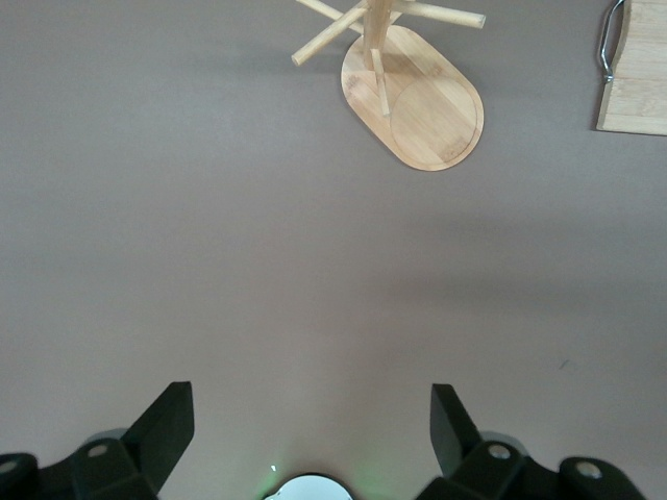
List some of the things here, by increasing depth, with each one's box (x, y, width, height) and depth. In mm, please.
- wooden board: [597, 0, 70, 135], 535 mm
- wooden board: [342, 26, 142, 145], 560 mm

